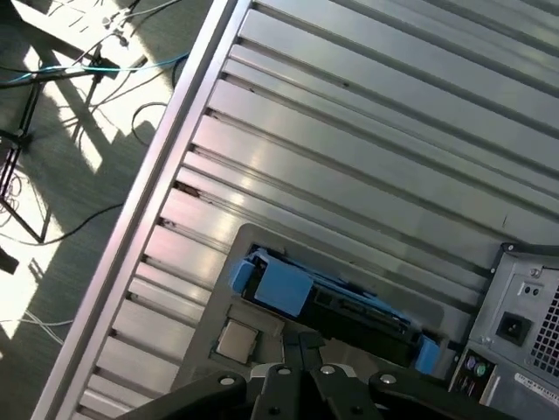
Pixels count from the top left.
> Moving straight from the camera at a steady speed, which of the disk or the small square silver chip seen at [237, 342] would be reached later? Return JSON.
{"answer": "the small square silver chip"}
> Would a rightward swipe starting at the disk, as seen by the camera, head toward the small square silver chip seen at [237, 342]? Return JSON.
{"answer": "no"}
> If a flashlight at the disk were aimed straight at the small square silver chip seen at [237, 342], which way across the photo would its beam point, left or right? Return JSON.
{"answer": "left"}
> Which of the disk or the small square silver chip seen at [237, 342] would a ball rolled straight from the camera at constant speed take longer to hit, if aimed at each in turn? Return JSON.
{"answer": "the small square silver chip"}
